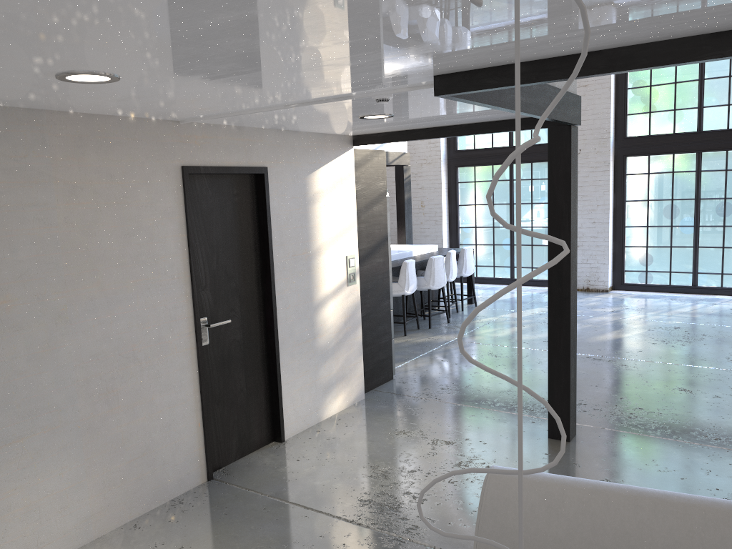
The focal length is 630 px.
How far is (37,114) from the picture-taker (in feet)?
10.2

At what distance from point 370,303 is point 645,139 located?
6.63m

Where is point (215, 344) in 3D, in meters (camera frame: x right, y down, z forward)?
(-1.00, 0.40, 4.21)

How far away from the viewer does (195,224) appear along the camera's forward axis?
4.02 m

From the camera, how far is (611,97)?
10.1 meters

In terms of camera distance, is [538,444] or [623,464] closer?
[623,464]

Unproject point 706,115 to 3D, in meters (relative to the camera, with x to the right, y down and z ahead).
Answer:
(5.17, -2.56, 9.62)

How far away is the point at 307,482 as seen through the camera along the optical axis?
13.3 ft

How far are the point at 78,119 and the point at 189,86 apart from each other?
0.96 meters

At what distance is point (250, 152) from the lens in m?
4.32

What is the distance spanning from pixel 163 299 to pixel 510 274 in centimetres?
884

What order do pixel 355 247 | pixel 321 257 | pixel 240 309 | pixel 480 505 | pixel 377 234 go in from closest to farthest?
1. pixel 480 505
2. pixel 240 309
3. pixel 321 257
4. pixel 355 247
5. pixel 377 234

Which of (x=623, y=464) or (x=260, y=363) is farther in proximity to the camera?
(x=260, y=363)

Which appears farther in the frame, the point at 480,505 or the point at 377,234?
the point at 377,234

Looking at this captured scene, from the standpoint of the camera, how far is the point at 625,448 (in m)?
4.35

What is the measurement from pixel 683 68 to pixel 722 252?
2.89m

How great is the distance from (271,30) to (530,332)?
260 inches

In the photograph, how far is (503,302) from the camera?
10013 millimetres

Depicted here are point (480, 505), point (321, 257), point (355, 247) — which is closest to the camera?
point (480, 505)

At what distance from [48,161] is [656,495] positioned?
10.00ft

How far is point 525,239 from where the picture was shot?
11476 millimetres

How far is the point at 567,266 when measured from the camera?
4.32 metres

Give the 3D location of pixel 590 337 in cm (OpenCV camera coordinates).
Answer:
(265, 63, 748)
